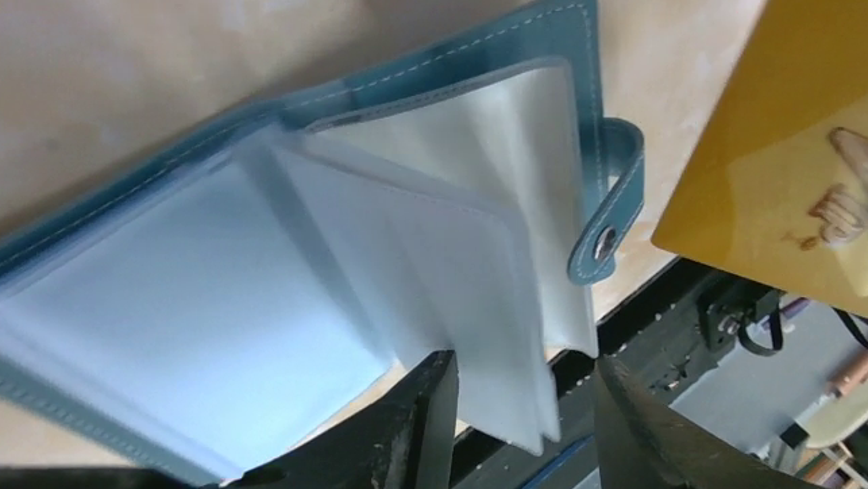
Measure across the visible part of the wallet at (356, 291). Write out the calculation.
Real size ~ 15.9 cm
Opposite edges: (31, 409), (642, 188)
Size in pixels = sqrt((642 - 31)**2 + (409 - 188)**2) = 650 px
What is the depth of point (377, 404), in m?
0.10
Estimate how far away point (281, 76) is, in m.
0.12
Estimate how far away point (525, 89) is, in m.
0.13
